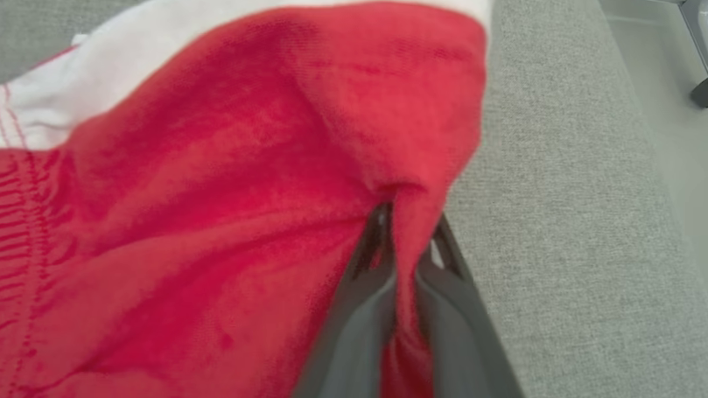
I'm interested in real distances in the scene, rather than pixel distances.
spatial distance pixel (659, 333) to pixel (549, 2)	188 millimeters
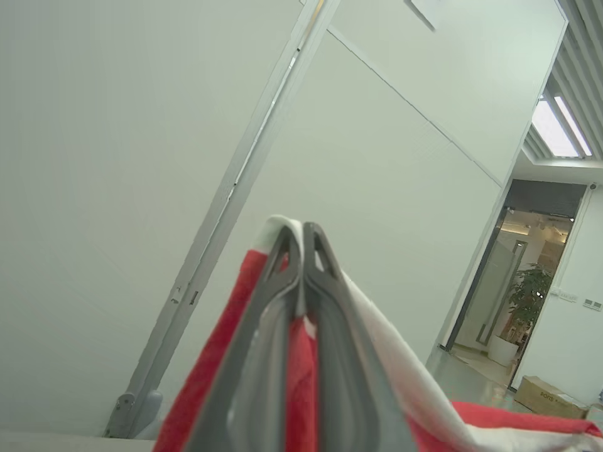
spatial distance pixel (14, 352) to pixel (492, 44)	1393 millimeters
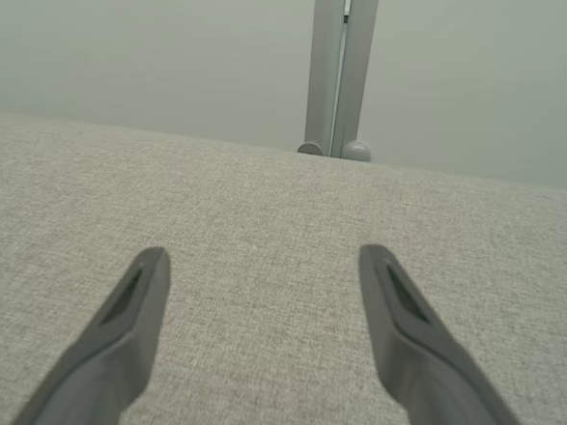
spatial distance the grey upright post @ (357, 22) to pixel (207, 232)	420 millimeters
